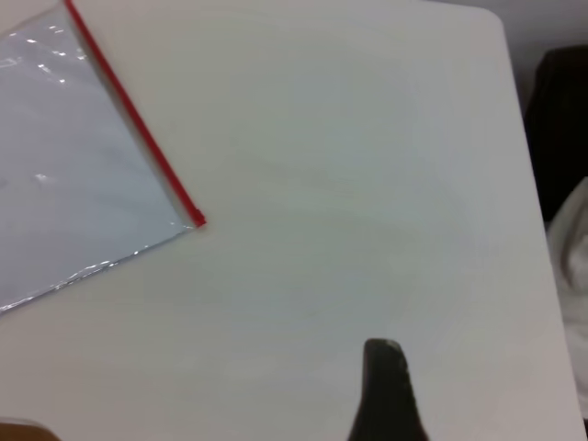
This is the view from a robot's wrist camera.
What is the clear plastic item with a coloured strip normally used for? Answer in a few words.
Holding and protecting things
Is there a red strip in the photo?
Yes, there is a red strip near the top left.
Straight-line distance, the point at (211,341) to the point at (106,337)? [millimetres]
88
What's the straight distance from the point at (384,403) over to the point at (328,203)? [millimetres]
470
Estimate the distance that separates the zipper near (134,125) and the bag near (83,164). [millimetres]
70
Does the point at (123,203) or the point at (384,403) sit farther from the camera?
point at (123,203)
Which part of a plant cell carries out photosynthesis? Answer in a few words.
The chloroplast
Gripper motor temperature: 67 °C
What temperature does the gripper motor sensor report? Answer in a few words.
67 °C
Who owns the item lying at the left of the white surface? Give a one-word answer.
Unknown
